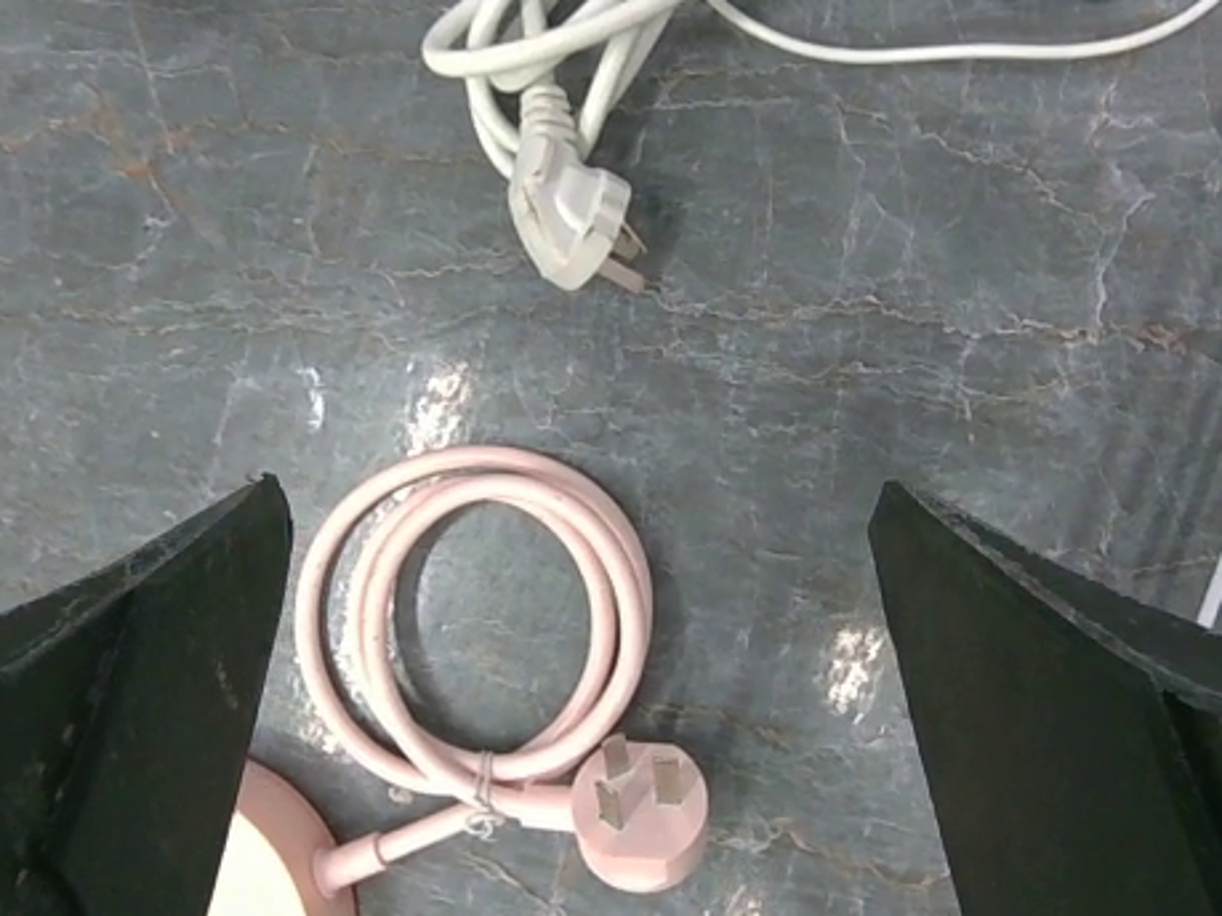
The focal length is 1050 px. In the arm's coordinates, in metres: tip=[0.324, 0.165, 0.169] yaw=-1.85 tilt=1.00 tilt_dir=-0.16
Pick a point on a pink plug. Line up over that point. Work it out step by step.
Pink plug: at (640, 810)
Going straight down, the gripper lands at: (682, 503)
Gap right in the picture ≈ -0.011 m
Gap up in the picture ≈ -0.079 m
Picture right, in the arm's axes = (cos(yaw), sin(yaw)) = (cos(-1.85), sin(-1.85)) = (-0.276, -0.961)
Picture up, in the arm's axes = (-sin(yaw), cos(yaw)) = (0.961, -0.276)
Move = gap right × picture right + gap up × picture up = -0.011 × (-0.276, -0.961) + (-0.079) × (0.961, -0.276) = (-0.073, 0.032) m
Target = tip + move = (0.324, 0.165) + (-0.073, 0.032) = (0.251, 0.197) m
Length of the move = √((-0.073)² + 0.032²) = 0.080 m
Lined up before moving (within 0.02 m)? 0.080 ≥ 0.02, so no
